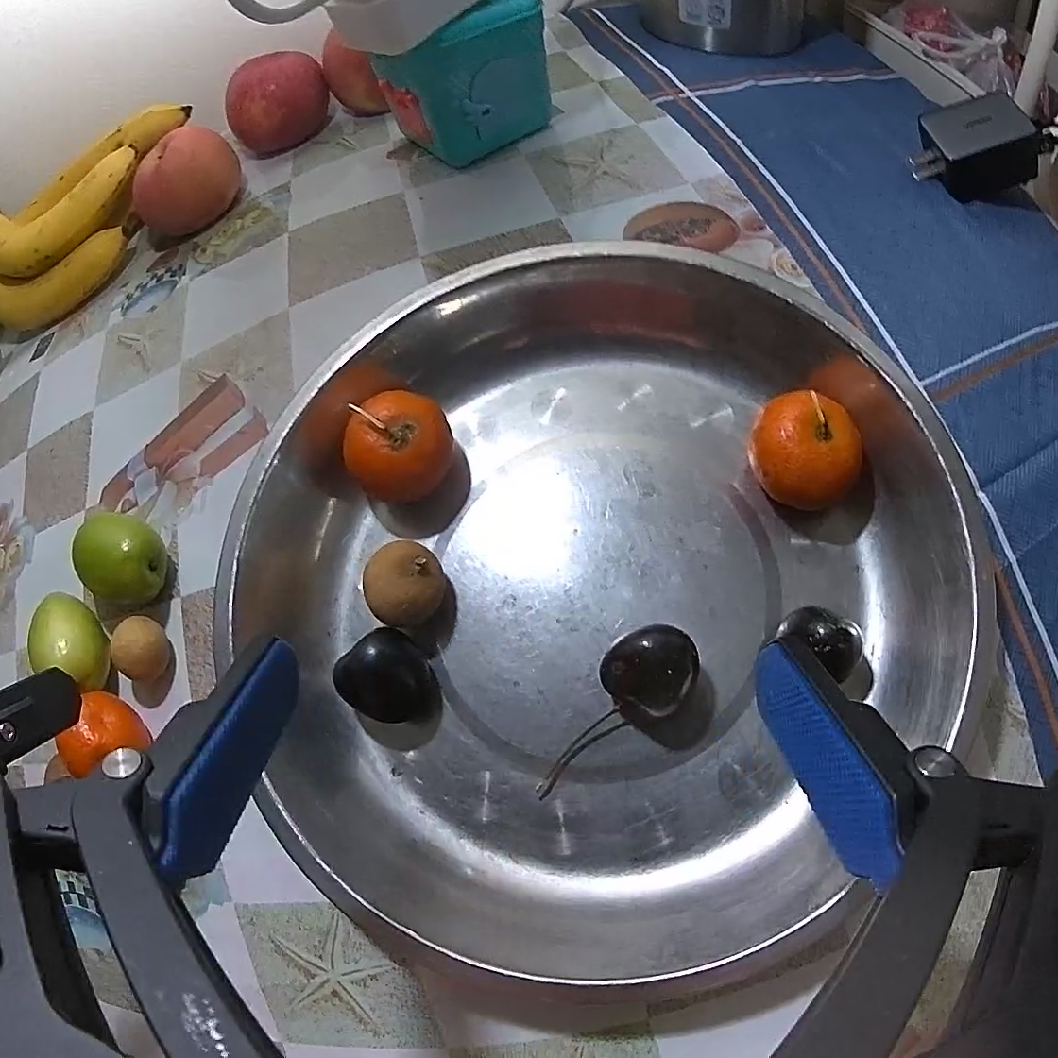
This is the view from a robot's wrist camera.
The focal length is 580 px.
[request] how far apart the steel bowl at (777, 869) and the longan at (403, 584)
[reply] 139 mm.
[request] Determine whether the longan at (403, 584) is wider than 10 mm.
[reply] Yep.
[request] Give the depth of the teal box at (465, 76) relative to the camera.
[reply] 226 mm.
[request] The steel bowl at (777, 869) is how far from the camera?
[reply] 123 mm.
